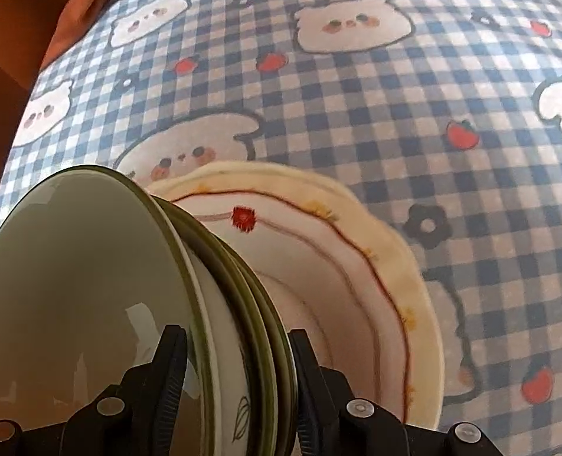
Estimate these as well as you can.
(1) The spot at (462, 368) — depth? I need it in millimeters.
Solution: 170 millimeters
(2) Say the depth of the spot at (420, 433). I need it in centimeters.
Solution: 7.4 centimeters
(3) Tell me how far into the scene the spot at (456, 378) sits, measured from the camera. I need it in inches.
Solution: 6.7 inches
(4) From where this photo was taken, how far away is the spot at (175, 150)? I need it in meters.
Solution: 0.263 meters
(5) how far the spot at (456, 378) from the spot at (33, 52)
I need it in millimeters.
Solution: 623 millimeters
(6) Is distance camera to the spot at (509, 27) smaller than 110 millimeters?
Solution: No
